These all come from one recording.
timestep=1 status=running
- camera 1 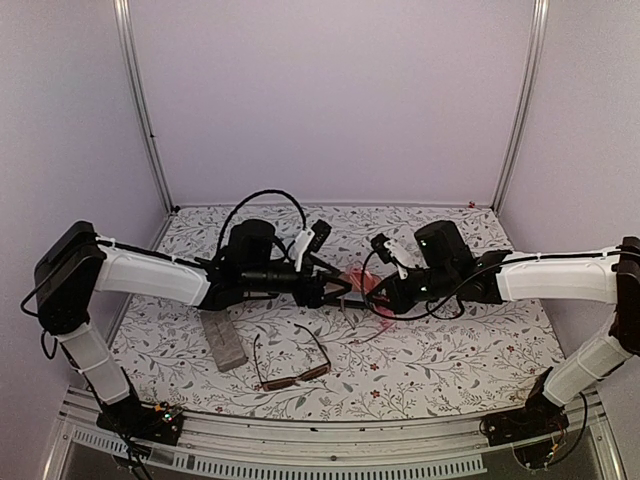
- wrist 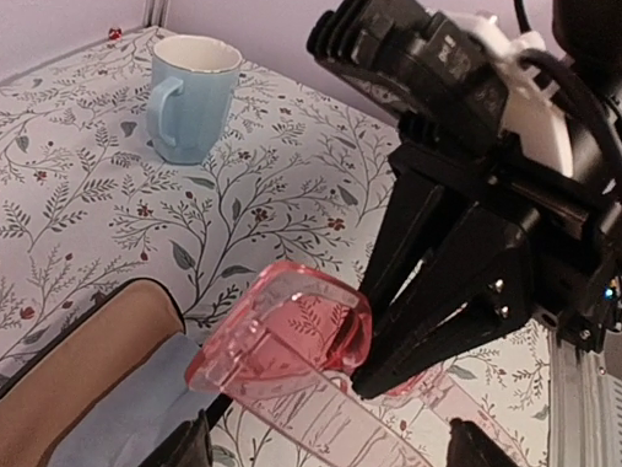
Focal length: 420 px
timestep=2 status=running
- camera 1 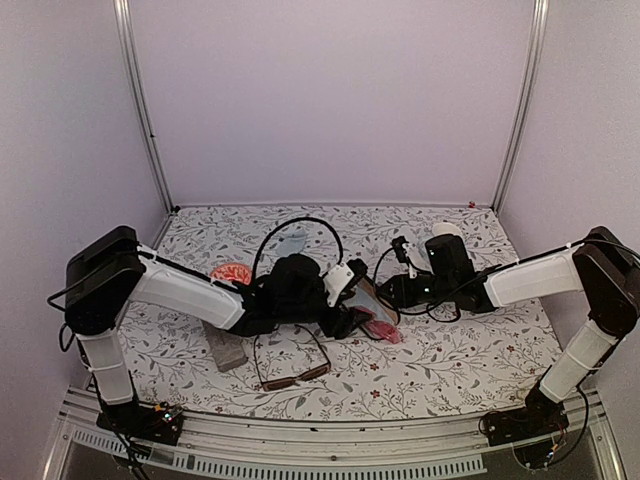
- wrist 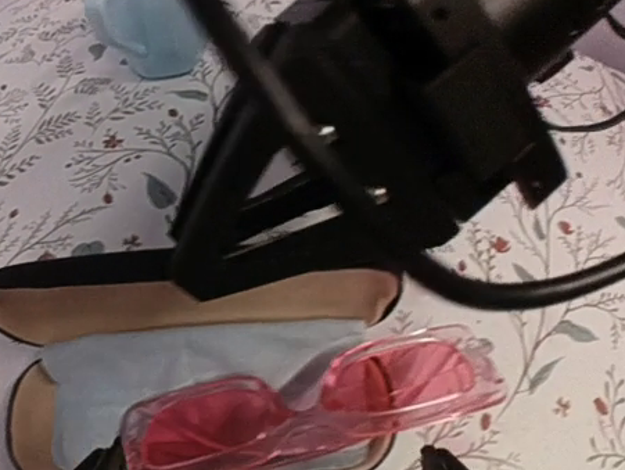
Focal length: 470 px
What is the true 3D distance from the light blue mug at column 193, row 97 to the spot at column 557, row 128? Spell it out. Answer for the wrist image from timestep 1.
twenty-nine centimetres

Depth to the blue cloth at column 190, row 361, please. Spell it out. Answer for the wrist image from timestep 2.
eighteen centimetres

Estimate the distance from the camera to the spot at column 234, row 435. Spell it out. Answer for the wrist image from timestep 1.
twenty-four centimetres

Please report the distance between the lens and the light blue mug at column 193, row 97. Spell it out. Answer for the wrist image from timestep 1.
thirty-three centimetres

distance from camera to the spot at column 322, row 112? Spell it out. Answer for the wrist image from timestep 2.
ten centimetres

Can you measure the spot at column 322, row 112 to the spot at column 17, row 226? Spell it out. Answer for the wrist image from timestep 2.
twenty-two centimetres

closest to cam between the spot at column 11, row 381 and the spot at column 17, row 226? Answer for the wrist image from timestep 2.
the spot at column 11, row 381

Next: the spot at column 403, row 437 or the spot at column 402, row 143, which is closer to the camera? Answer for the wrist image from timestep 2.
the spot at column 402, row 143

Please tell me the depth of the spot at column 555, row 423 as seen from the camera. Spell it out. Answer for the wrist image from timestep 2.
twenty centimetres

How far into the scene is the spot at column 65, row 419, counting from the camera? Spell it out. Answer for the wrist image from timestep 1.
nineteen centimetres

